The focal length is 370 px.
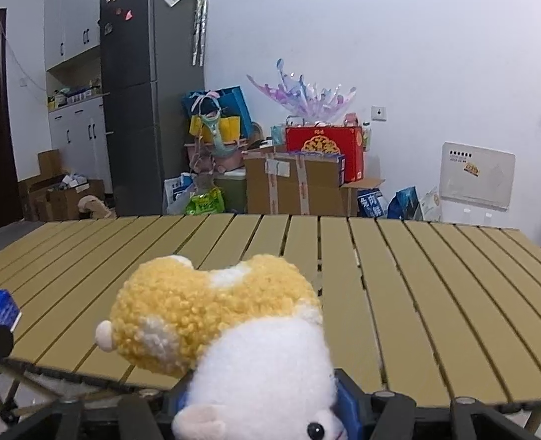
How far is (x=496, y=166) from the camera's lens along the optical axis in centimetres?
181.6

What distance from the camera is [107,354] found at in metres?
0.343

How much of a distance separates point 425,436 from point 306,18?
2482mm

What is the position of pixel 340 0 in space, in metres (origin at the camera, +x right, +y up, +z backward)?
(0.427, 1.400, -2.001)

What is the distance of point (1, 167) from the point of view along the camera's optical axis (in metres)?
2.785

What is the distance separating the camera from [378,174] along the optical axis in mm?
2180

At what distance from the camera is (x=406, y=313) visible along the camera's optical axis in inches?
16.09

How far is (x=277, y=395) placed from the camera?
0.098 meters

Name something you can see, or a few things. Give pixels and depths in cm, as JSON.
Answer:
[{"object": "worktop", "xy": [440, 289], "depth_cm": 46.4}, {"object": "plush toy", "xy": [237, 354], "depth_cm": 11.4}]

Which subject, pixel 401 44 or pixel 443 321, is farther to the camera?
pixel 401 44

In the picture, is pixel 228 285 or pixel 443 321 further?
pixel 443 321

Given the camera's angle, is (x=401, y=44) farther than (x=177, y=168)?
No

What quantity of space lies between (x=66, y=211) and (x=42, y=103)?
1328mm

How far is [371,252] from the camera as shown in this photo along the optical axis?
1.955ft

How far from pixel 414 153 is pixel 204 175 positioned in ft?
4.287

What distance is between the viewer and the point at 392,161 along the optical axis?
2123 millimetres

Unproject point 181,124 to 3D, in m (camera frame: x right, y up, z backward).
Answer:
(-0.593, 0.663, -2.415)

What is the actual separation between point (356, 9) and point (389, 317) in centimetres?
216.2
